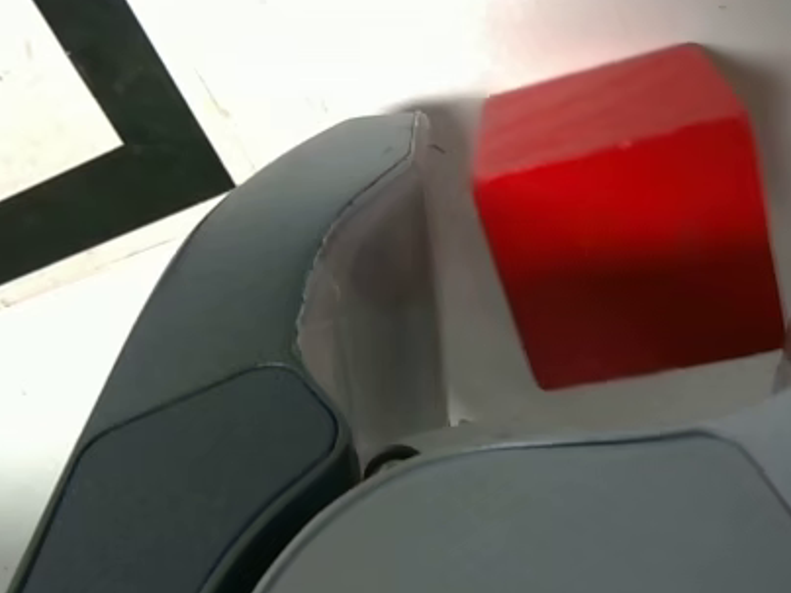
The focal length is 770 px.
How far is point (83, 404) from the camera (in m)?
0.198
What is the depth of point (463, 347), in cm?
17.3
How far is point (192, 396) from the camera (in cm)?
7.3
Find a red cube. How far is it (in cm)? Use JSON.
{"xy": [619, 202], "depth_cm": 10.8}
